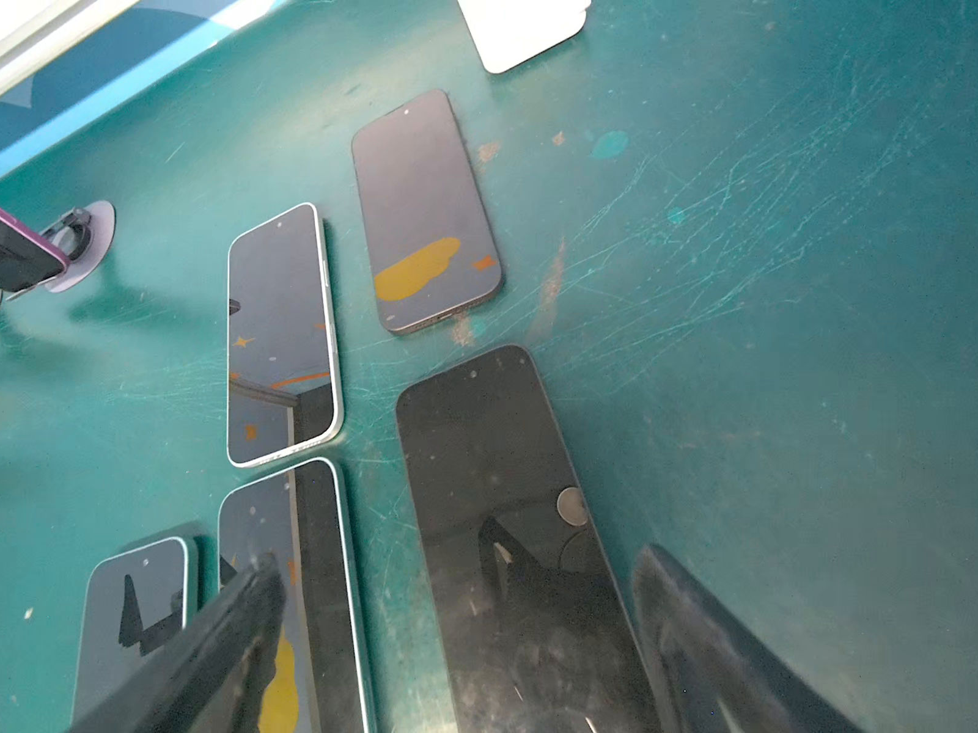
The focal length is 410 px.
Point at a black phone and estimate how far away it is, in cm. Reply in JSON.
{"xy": [436, 268], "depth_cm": 22.4}
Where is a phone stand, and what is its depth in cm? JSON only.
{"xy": [82, 233], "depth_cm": 36.0}
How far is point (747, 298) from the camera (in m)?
0.171
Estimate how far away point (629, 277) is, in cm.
19.1
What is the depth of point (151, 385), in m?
0.274
